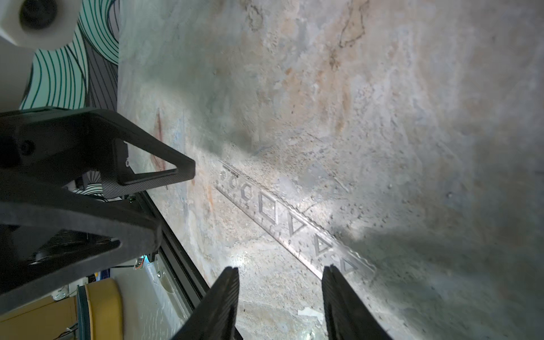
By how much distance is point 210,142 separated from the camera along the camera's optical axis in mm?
191

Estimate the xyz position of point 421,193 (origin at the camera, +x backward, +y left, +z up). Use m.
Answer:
(-0.087, -0.066, -0.011)

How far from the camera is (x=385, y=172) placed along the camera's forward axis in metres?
0.096

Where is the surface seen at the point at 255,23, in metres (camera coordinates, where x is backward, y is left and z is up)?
(-0.144, 0.016, 0.102)

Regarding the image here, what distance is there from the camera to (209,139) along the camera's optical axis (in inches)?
7.60

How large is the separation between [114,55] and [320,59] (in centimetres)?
62.4

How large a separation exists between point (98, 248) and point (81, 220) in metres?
0.018

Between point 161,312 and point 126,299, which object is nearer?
point 161,312

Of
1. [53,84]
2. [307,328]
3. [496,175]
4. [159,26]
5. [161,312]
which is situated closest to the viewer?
[496,175]

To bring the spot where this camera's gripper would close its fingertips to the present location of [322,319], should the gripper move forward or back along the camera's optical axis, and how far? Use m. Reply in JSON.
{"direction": "forward", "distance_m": 0.029}

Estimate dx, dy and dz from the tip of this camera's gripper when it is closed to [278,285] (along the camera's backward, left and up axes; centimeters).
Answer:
(-5.2, 0.0, -3.4)

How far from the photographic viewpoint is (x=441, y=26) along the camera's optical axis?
0.259 ft

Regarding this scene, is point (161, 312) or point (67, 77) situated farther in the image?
point (67, 77)

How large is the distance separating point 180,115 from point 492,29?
256 millimetres

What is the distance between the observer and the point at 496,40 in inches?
2.75

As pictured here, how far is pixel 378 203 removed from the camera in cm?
9.8

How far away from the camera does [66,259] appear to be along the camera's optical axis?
0.092m

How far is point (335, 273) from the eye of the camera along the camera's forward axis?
0.084m

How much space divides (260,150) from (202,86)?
10.2 centimetres

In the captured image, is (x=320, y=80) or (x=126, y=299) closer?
(x=320, y=80)

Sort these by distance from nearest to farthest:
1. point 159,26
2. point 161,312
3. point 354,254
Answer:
point 354,254 → point 159,26 → point 161,312

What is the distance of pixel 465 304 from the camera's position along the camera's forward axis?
8.0cm

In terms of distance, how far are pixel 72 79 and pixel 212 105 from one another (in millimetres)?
536

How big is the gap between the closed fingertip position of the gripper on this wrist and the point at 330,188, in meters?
0.054

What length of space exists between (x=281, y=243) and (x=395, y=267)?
0.237ft

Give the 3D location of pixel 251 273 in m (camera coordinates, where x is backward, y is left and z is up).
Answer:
(-0.166, 0.022, -0.086)

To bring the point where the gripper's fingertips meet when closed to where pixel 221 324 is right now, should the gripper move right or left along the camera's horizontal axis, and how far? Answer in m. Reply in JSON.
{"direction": "left", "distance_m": 0.020}
